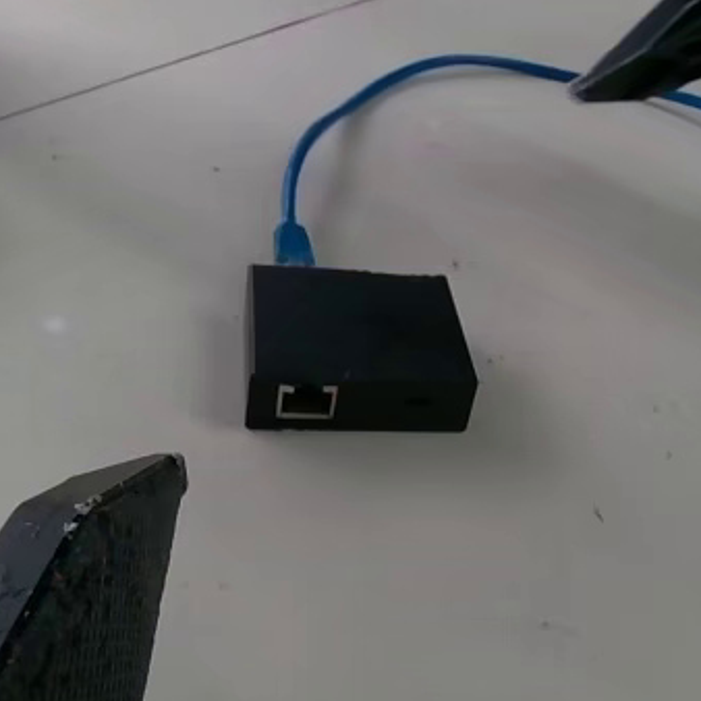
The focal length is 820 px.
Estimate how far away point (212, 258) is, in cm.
22.1
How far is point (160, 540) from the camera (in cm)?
9.0
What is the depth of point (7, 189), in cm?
22.5
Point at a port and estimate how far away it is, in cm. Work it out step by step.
Position in the image: (297, 403)
Endpoints: (276, 403), (334, 403)
Span in pixels = 334 - 276 = 58 px
True span ≈ 1.3 cm
Depth = focal length * true span / span in pixels = 820 * 1.3 / 58 = 18.4 cm
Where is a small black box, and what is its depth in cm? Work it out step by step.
Position in the image: (353, 351)
Endpoints: (246, 347), (468, 351)
Span in pixels = sqrt((468 - 246)^2 + (351 - 347)^2) = 222 px
True span ≈ 5.1 cm
Depth = focal length * true span / span in pixels = 820 * 5.1 / 222 = 18.8 cm
